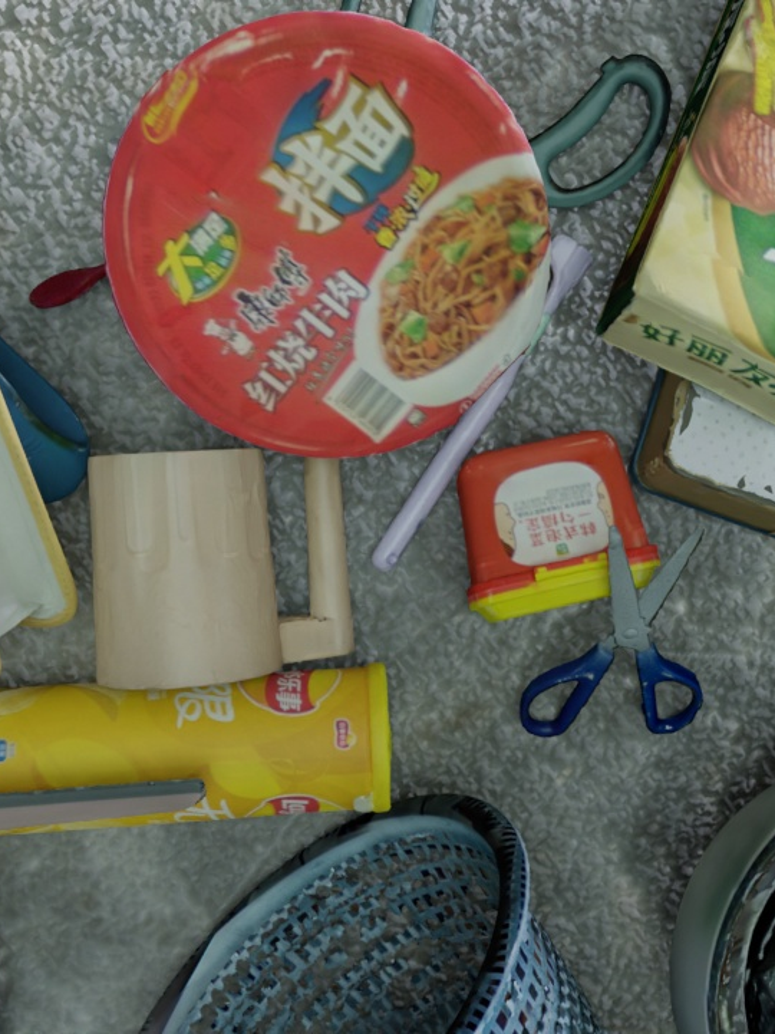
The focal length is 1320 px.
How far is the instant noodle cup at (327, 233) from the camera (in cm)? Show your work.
Opposite edges: (102, 233), (551, 236)
Physical size ≈ 20.4 cm
Apparent size = √((551 − 102)² + (236 − 233)²) = 449 px
Distance from the camera = focal length × physical size ÷ apparent size = 1320 × 20.4 ÷ 449 = 60.0 cm
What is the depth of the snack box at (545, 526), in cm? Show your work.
Opposite edges: (467, 590), (658, 552)
Physical size ≈ 9.4 cm
Apparent size = √((658 − 467)² + (590 − 552)²) = 195 px
Distance from the camera = focal length × physical size ÷ apparent size = 1320 × 9.4 ÷ 195 = 63.6 cm
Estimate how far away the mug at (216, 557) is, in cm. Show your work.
Opposite edges: (92, 578), (349, 580)
Physical size ≈ 12.1 cm
Apparent size = √((349 − 92)² + (580 − 578)²) = 257 px
Distance from the camera = focal length × physical size ÷ apparent size = 1320 × 12.1 ÷ 257 = 62.1 cm
